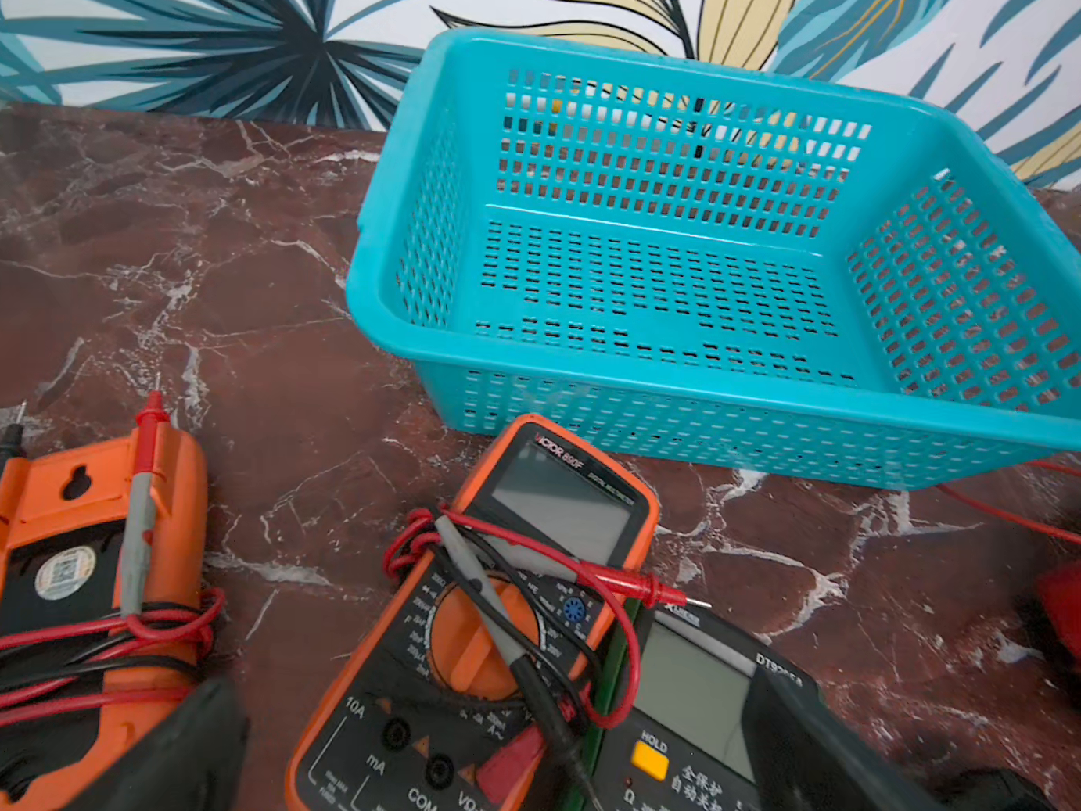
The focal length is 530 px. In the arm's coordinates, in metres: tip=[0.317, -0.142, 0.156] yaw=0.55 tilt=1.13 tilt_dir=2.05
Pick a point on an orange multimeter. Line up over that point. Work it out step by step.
Orange multimeter: at (420, 708)
Going straight down, the gripper lands at: (447, 759)
Offset right in the picture ~ -0.011 m
Offset up in the picture ~ 0.013 m
Picture right, in the arm's axes = (cos(yaw), sin(yaw)) = (cos(0.55), sin(0.55)) = (0.853, 0.523)
Picture up, in the arm's axes = (-sin(yaw), cos(yaw)) = (-0.523, 0.853)
Move = offset right * picture right + offset up * picture up = -0.011 * (0.853, 0.523) + 0.013 * (-0.523, 0.853) = (-0.016, 0.005) m
Target = tip + move = (0.317, -0.142) + (-0.016, 0.005) = (0.301, -0.137) m
Distance to move = sqrt((-0.016)**2 + 0.005**2) = 0.017 m
Lined up before moving (within 0.02 m)? 0.017 < 0.02, so yes
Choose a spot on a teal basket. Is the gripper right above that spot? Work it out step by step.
Teal basket: at (727, 266)
Going straight down, the gripper lands at: (447, 759)
Offset right in the picture ~ 0.198 m
Offset up in the picture ~ 0.298 m
Picture right, in the arm's axes = (cos(yaw), sin(yaw)) = (cos(0.55), sin(0.55)) = (0.853, 0.523)
Picture up, in the arm's axes = (-sin(yaw), cos(yaw)) = (-0.523, 0.853)
Move = offset right * picture right + offset up * picture up = 0.198 * (0.853, 0.523) + 0.298 * (-0.523, 0.853) = (0.013, 0.358) m
Target = tip + move = (0.317, -0.142) + (0.013, 0.358) = (0.330, 0.216) m
Distance to move = sqrt(0.013**2 + 0.358**2) = 0.358 m
Lined up (within 0.02 m)? 0.358 >= 0.02, so no
